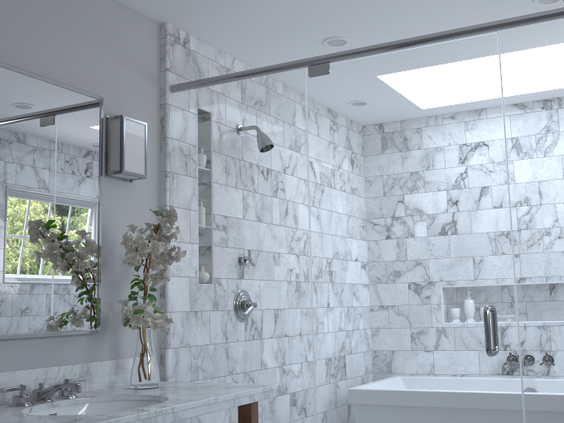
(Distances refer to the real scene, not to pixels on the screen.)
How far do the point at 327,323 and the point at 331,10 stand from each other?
373 centimetres

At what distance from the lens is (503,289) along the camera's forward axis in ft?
21.9

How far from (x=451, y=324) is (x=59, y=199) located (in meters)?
4.60

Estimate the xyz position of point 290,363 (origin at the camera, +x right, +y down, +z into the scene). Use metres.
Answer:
(0.07, 1.27, 6.16)

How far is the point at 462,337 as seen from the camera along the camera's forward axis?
6.52 meters

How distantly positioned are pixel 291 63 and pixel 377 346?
427 centimetres

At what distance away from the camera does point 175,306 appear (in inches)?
244

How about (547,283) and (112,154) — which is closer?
(112,154)

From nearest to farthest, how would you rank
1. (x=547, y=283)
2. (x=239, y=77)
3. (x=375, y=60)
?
(x=239, y=77) < (x=547, y=283) < (x=375, y=60)

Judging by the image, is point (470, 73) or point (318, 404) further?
point (470, 73)

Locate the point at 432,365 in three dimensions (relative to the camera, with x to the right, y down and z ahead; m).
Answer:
(1.35, 1.38, 6.54)

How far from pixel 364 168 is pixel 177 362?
3.13 meters

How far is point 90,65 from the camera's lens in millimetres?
3095

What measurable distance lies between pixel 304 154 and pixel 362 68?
105 cm

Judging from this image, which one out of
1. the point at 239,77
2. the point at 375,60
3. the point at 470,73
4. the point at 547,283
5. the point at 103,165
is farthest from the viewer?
the point at 470,73

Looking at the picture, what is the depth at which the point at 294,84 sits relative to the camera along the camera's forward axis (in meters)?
7.82

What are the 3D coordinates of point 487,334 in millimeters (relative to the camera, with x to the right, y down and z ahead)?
(735, 442, 2611)

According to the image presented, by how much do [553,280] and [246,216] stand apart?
2.82 m

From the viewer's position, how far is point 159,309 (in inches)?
121

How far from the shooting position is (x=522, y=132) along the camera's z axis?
24.2ft

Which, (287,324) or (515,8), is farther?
(287,324)

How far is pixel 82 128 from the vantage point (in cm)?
298

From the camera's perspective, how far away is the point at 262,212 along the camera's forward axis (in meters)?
6.85
